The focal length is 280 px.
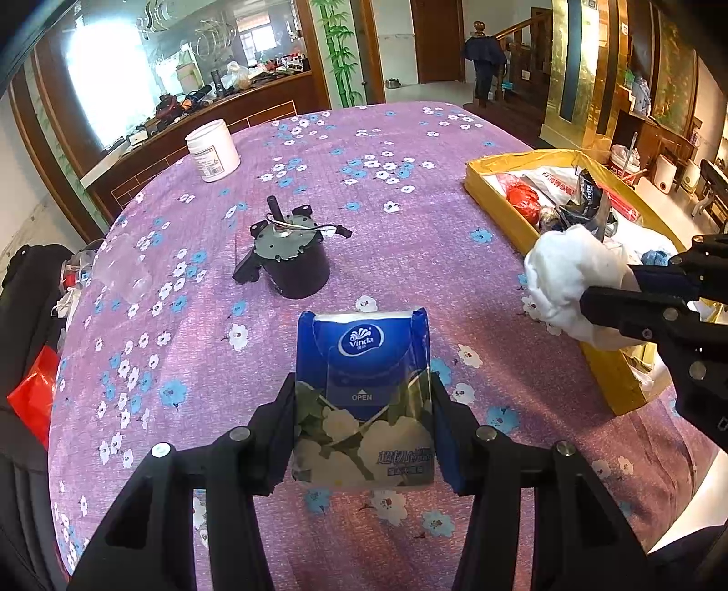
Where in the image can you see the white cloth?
(568, 272)

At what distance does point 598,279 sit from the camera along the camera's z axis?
0.293 ft

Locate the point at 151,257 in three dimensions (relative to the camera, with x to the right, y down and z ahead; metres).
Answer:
(-0.332, -0.076, 0.343)

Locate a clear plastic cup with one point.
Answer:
(121,272)

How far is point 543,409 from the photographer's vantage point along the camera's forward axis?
6.34 inches

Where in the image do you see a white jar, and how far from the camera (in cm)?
(211,150), 39.8 cm

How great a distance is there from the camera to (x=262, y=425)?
8.1cm

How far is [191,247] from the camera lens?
33.3 cm

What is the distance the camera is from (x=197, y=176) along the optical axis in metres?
0.479

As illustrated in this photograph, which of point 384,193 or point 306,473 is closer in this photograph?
point 306,473

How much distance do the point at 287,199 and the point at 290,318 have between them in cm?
20.0

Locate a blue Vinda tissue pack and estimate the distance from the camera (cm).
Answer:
(362, 386), 10.0 cm

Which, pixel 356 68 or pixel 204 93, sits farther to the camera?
pixel 356 68

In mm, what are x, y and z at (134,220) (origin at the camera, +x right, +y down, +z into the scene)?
(-477, -179, 419)

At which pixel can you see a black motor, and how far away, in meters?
[286, 254], 0.214 meters

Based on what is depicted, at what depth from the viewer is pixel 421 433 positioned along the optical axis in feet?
0.298

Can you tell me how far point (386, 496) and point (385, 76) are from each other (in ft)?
16.272

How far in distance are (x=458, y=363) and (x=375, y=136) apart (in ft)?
1.469

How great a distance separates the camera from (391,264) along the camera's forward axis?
0.263 metres

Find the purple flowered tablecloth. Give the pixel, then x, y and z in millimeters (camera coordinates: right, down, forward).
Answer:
[318, 181], at (-64, -179, 371)

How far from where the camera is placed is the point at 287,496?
0.153 meters

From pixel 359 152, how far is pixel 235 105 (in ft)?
2.772

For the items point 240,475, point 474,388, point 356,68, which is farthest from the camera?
point 356,68
